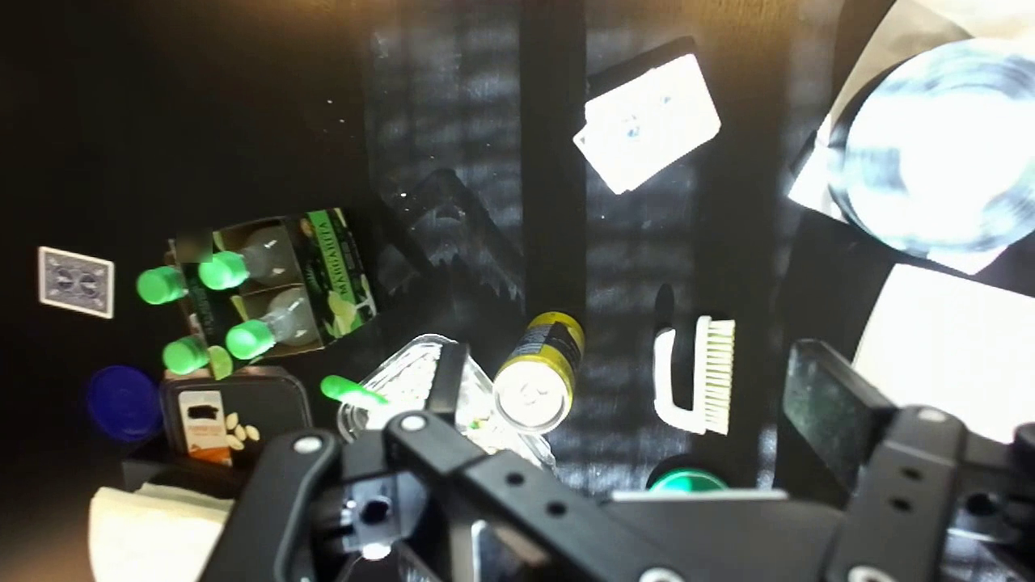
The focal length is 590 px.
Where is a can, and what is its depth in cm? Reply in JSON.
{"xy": [534, 386], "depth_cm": 41.9}
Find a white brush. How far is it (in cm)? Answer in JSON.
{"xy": [706, 419], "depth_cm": 51.7}
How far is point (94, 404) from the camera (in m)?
0.682
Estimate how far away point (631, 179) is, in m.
0.514
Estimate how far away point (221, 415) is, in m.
0.652
